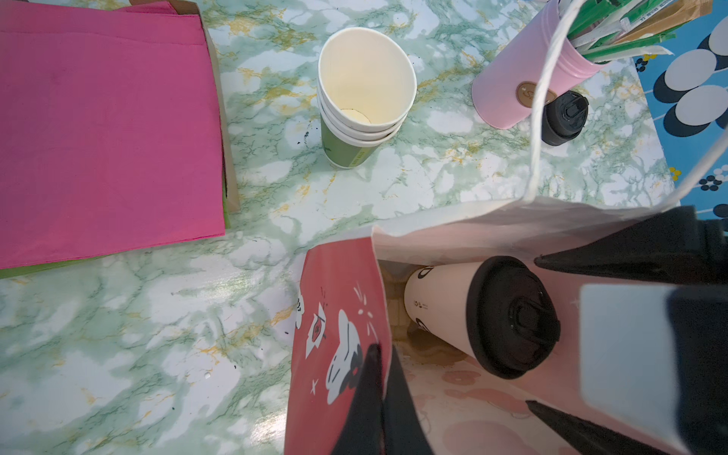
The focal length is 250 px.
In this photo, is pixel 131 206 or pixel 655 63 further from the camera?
pixel 655 63

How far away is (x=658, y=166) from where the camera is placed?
57.5 cm

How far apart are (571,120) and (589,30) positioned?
0.664 ft

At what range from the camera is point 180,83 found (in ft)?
0.88

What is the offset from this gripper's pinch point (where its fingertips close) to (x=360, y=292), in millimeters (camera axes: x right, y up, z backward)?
(-6, 22, -4)

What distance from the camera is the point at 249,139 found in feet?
1.06

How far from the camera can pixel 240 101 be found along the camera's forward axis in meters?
0.33

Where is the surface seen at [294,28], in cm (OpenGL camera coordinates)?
(-11.9, 25.2, -36.8)

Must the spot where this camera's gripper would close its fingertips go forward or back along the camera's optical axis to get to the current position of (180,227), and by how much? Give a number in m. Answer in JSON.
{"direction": "forward", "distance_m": 0.134}

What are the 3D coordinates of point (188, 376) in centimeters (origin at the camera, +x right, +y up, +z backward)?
(-19.5, -15.8, -26.5)

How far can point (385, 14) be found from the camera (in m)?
0.42

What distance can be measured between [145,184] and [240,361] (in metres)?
0.19

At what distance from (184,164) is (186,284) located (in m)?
0.12

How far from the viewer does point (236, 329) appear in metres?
0.28

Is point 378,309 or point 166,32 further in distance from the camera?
point 166,32

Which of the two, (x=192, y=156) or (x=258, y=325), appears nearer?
(x=192, y=156)

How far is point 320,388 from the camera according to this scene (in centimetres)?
12.1

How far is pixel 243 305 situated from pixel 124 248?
120mm

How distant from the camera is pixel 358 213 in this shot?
34.9 cm

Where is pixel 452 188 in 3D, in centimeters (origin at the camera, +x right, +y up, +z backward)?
(12.0, 3.7, -40.0)

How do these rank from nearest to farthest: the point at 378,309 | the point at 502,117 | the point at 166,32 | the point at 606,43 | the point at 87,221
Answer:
the point at 378,309
the point at 87,221
the point at 166,32
the point at 606,43
the point at 502,117

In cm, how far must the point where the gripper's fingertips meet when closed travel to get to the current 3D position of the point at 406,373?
19.3

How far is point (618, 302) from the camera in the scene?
0.208 ft

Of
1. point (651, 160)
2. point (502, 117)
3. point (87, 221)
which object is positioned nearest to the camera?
point (87, 221)

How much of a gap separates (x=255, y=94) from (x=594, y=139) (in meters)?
0.64

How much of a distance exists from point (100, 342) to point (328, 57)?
335 mm

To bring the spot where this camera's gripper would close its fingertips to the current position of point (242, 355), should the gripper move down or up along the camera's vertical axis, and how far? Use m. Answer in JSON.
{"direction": "down", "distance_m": 0.096}
